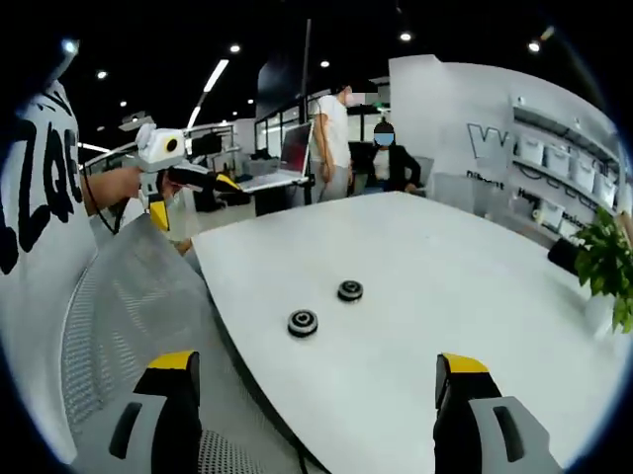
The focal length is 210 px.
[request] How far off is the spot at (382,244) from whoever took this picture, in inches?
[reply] 20.3 inches
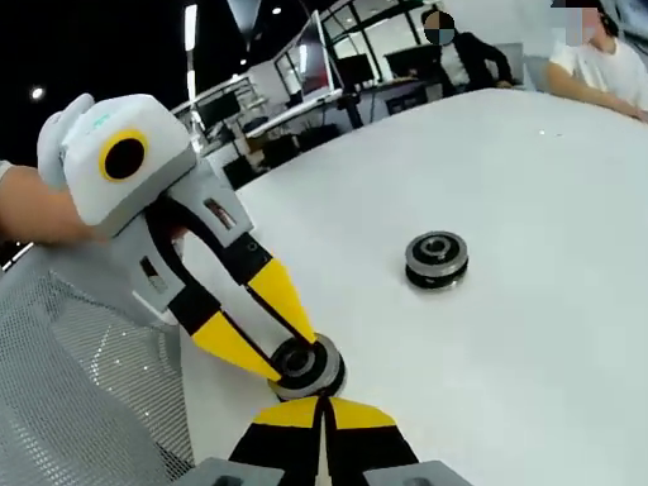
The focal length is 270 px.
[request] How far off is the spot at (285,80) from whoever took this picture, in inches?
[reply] 181.3 inches
